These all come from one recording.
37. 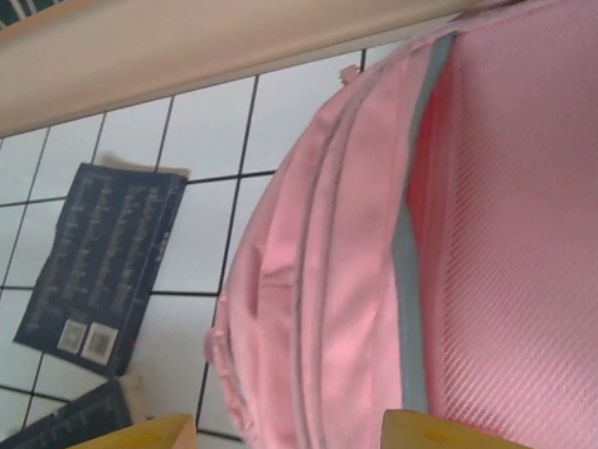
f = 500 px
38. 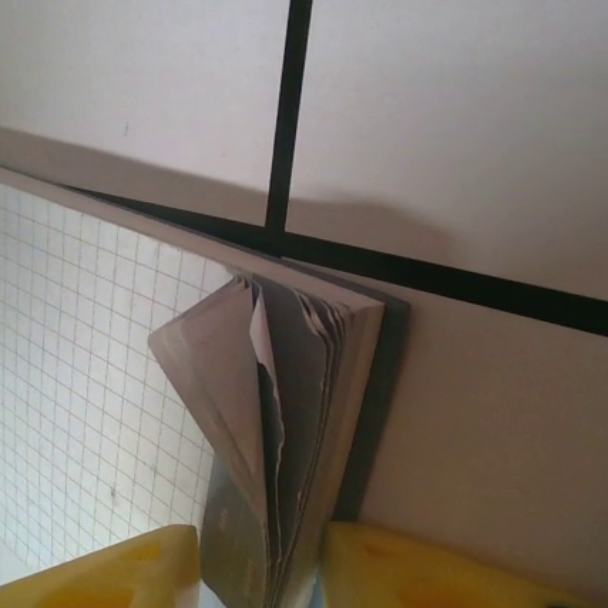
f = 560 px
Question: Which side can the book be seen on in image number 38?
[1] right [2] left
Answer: 2

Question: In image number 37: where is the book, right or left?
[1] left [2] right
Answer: 1

